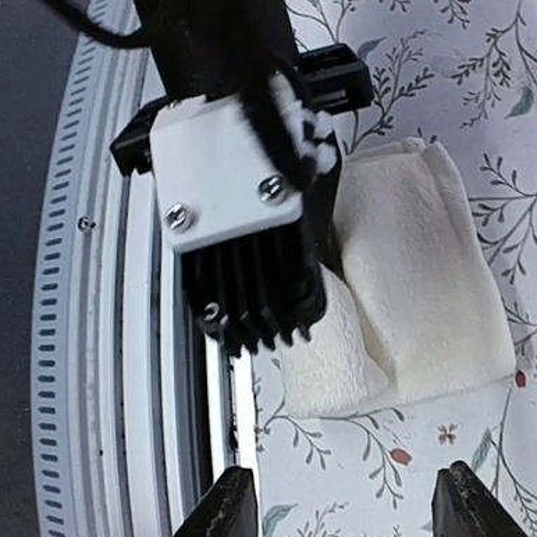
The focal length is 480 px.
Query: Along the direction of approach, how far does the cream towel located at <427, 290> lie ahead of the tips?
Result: approximately 130mm
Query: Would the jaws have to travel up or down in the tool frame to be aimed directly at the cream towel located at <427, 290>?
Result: down
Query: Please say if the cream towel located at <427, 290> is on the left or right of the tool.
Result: right
